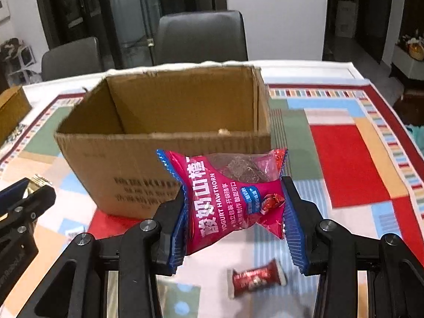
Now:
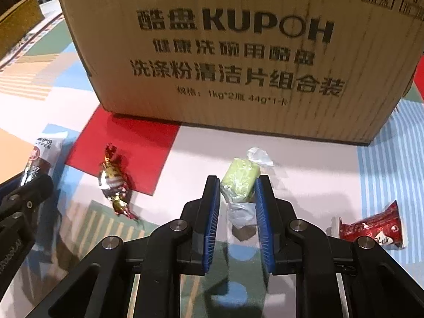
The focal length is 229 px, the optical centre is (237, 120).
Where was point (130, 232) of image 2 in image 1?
hidden
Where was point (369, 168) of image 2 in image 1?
[261, 238]
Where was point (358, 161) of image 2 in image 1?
[254, 235]
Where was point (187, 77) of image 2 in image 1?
[145, 202]
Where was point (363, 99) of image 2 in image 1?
hidden
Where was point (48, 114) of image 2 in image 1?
[61, 211]
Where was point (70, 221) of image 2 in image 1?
hidden
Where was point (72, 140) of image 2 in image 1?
[84, 231]
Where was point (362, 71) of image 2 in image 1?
hidden
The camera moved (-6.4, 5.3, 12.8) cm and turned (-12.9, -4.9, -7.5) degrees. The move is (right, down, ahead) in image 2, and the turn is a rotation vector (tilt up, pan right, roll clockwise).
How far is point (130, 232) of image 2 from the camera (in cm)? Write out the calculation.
Same point in image 1: hidden, so can't triangulate
Depth by eye ≈ 12.7 cm
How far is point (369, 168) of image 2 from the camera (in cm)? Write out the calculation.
Same point in image 1: (261, 238)
Lens distortion: too large to triangulate
Depth by eye ≈ 15.3 cm
